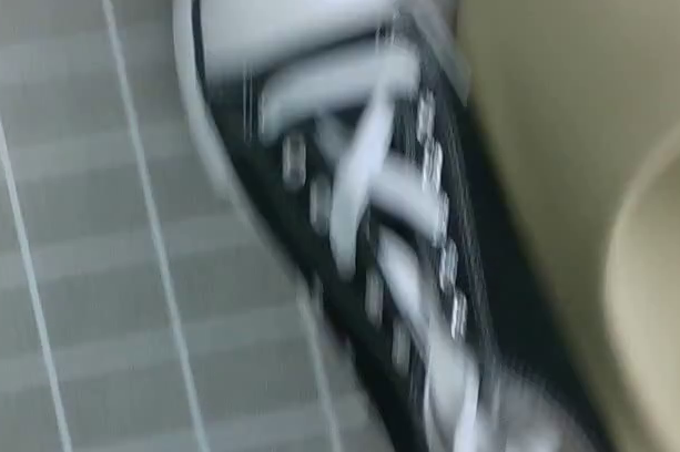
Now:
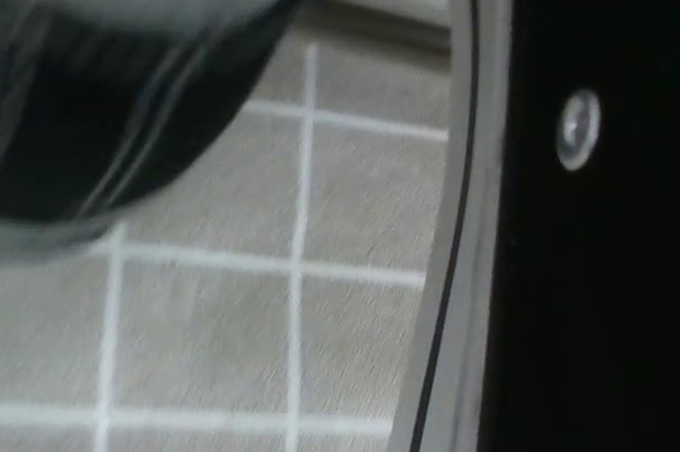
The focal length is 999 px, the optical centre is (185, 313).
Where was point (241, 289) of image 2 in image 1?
out of view
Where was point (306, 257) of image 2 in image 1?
out of view
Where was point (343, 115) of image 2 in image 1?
out of view
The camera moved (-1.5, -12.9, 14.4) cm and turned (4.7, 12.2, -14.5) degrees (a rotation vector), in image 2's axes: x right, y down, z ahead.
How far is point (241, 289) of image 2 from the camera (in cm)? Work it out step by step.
In image 1: out of view, so can't triangulate
Depth ≈ 25.6 cm
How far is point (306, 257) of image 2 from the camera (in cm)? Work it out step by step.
In image 1: out of view, so can't triangulate
Depth ≈ 26.2 cm
